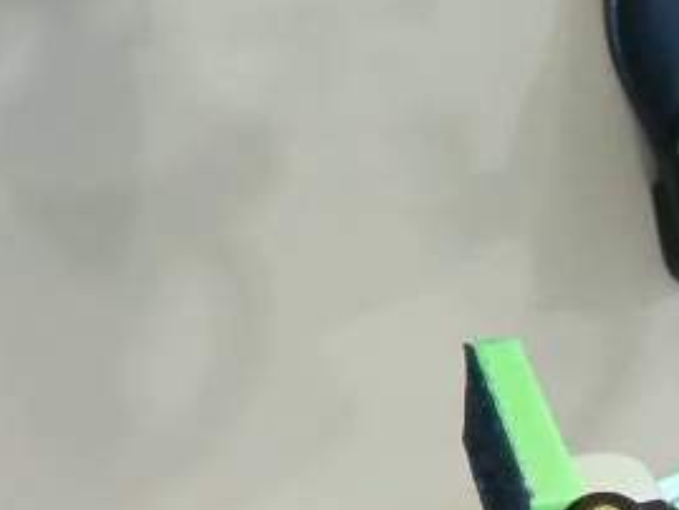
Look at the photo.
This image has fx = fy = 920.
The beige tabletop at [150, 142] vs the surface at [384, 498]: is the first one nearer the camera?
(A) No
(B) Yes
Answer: B
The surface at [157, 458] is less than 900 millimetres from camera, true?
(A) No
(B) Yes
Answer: B
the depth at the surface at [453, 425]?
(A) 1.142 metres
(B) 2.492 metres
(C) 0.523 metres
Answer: C
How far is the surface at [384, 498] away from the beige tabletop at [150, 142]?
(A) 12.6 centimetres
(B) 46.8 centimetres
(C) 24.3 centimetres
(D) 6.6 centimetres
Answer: C
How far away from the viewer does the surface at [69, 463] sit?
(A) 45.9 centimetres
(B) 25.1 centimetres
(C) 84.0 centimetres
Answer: A
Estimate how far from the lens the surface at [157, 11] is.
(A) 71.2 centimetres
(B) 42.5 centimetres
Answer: B
